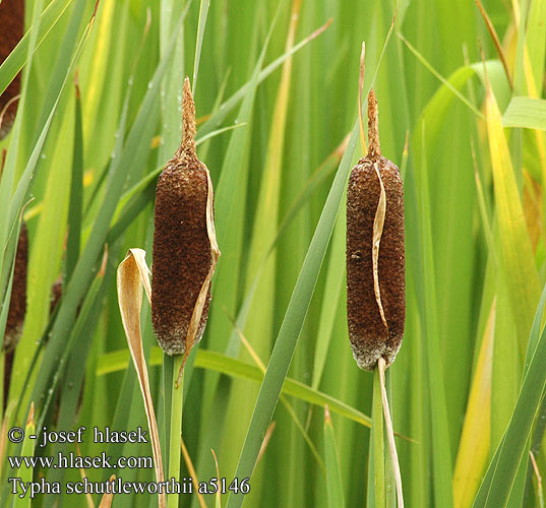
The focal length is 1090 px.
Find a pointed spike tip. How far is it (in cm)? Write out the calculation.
Pixel: (188, 122)
Opposite edges: (187, 76), (188, 156)
Size in pixels = √((188 - 187)² + (156 - 76)²) = 80 px
Actual size ≈ 3.4 cm
Depth = focal length × actual size / size in pixels = 1090 × 3.4 / 80 = 46.3 cm
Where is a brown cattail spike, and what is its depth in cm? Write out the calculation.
Pixel: (182, 242)
Opposite edges: (176, 354), (188, 79)
Size in pixels = √((188 - 176)² + (354 - 79)²) = 275 px
Actual size ≈ 11.6 cm
Depth = focal length × actual size / size in pixels = 1090 × 11.6 / 275 = 46.0 cm
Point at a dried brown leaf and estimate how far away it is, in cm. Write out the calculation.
Pixel: (207, 279)
Opposite edges: (177, 383), (207, 170)
Size in pixels = √((207 - 177)² + (383 - 170)²) = 215 px
Actual size ≈ 9.2 cm
Depth = focal length × actual size / size in pixels = 1090 × 9.2 / 215 = 46.6 cm
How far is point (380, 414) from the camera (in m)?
0.465
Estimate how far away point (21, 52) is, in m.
0.577
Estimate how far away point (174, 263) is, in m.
0.459
